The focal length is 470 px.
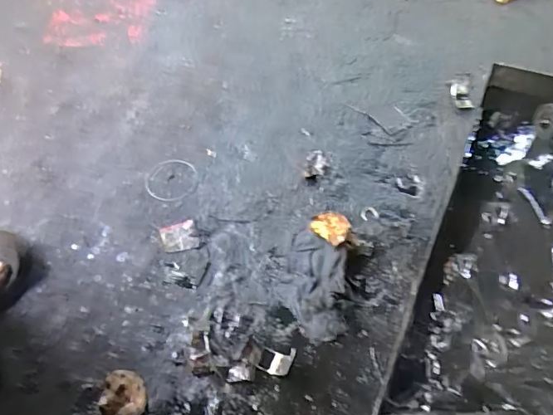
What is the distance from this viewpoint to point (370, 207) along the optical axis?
675 mm

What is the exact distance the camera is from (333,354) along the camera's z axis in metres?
0.55

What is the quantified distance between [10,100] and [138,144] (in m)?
0.29

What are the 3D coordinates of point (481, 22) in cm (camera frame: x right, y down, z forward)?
(41.6, -37.6, 94.2)

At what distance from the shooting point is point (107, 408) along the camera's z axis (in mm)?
518

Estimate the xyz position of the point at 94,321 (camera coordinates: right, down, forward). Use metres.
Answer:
(-0.228, 0.143, 0.584)

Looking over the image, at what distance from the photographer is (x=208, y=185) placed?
27.88 inches

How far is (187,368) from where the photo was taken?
0.54 metres

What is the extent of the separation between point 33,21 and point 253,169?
0.66 meters

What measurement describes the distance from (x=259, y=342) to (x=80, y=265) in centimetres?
27.0

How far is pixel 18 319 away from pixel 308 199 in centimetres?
41.5

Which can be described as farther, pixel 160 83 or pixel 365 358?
pixel 160 83

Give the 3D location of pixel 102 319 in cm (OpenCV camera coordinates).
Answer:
(-21.8, 14.1, 58.5)

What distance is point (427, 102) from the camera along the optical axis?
80.2cm

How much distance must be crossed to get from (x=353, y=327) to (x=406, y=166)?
0.924ft

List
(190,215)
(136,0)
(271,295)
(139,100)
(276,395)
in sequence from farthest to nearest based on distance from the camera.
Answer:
(136,0)
(139,100)
(190,215)
(271,295)
(276,395)

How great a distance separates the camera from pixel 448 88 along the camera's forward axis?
81.9 centimetres

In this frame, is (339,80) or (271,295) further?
(339,80)

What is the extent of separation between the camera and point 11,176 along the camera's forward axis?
722mm

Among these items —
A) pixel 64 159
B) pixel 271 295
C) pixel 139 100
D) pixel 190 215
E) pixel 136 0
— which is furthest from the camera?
pixel 136 0

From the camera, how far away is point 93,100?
82.8 centimetres

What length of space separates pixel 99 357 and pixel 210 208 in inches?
9.60

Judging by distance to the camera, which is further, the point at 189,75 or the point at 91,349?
the point at 189,75
